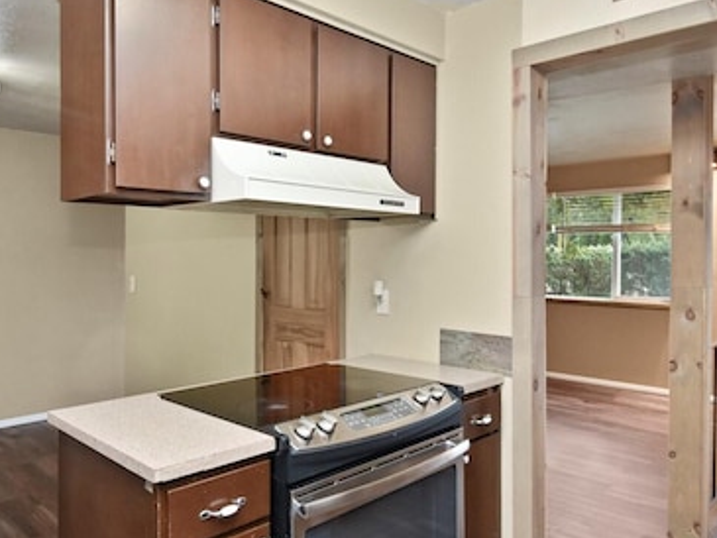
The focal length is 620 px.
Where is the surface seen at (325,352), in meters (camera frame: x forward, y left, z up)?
(3.39, 0.19, -0.46)

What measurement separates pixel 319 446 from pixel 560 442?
12.4ft

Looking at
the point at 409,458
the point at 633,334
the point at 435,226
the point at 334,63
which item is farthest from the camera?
the point at 633,334

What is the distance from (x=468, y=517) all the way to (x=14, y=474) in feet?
10.1

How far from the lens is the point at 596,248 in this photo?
7.06 metres

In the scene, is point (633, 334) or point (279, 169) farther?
point (633, 334)

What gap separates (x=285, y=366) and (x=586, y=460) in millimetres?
2327

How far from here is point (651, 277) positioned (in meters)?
6.65

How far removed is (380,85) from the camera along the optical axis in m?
2.51

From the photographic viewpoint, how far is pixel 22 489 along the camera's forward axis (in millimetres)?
3601

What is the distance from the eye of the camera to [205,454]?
4.77ft

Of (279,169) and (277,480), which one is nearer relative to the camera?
(277,480)

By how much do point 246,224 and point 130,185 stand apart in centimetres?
419

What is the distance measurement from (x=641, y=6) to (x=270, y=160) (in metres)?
1.37

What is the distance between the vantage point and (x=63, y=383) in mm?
5162

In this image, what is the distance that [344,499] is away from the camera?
172cm

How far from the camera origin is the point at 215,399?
205 centimetres

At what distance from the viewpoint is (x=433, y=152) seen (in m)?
2.75

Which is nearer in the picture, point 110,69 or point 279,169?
point 110,69

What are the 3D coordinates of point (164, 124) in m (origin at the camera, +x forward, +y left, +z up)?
(1.79, 0.56, 0.41)

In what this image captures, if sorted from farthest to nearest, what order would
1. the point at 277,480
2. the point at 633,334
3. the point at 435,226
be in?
the point at 633,334
the point at 435,226
the point at 277,480

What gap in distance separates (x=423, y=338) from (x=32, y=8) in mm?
2201

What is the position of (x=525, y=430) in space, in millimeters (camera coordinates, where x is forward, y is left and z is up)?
(2498, -656, -646)
